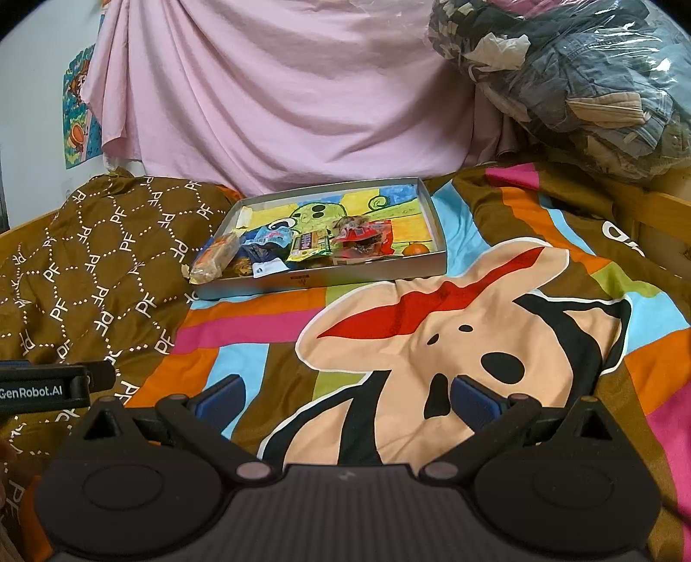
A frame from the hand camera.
The picture puts the point at (190, 315) at a depth of 0.402 m.
The picture puts the point at (322, 313) at a depth of 0.379 m.
The picture puts the point at (185, 174) at a depth of 0.599 m.
